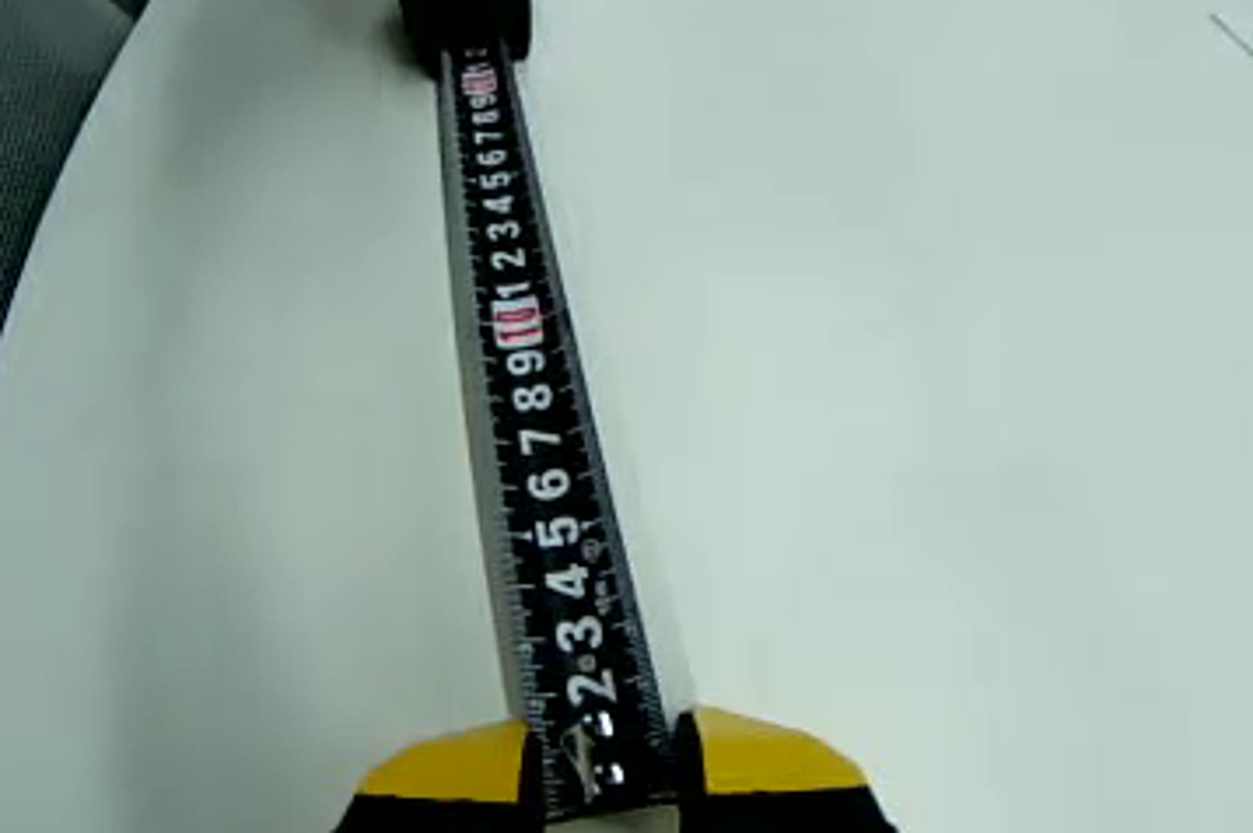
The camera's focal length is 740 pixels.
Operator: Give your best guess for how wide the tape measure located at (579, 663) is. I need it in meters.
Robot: It's about 0.025m across.
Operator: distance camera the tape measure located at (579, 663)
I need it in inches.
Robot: Maybe 4.9in.
